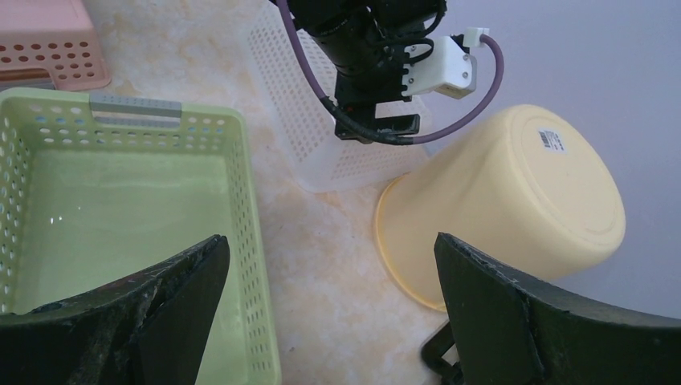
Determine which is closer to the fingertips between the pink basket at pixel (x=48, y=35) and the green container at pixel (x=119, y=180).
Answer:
The green container.
